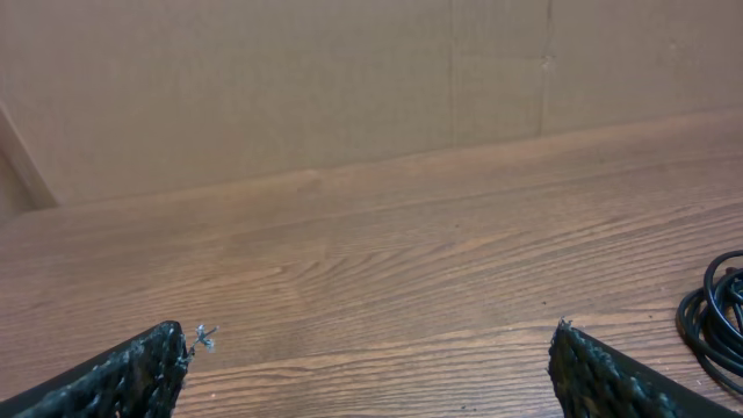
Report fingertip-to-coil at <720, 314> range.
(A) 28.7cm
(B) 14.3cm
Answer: A
